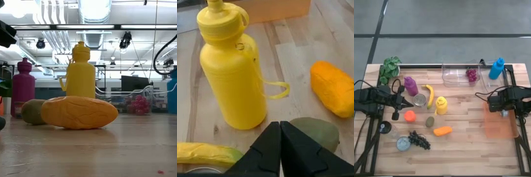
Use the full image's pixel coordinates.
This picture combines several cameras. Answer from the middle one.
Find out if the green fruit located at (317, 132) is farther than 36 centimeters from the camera no
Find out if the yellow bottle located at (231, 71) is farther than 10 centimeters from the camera yes
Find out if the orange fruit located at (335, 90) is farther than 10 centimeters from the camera yes
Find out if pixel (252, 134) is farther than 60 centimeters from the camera no
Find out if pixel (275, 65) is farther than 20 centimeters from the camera yes
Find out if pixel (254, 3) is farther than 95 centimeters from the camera no
